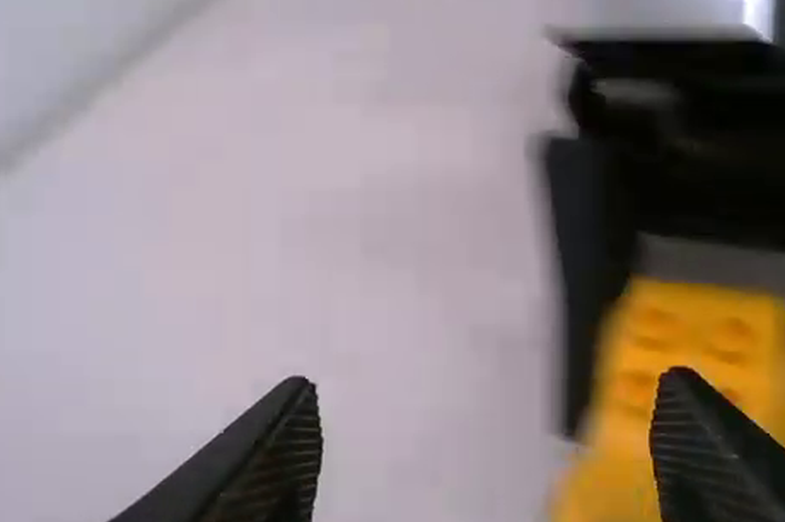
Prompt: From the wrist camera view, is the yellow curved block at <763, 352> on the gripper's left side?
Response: No.

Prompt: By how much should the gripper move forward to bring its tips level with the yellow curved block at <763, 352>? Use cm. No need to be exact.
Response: 5

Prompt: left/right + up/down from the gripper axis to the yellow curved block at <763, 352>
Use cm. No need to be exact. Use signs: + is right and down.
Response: [7, 4]

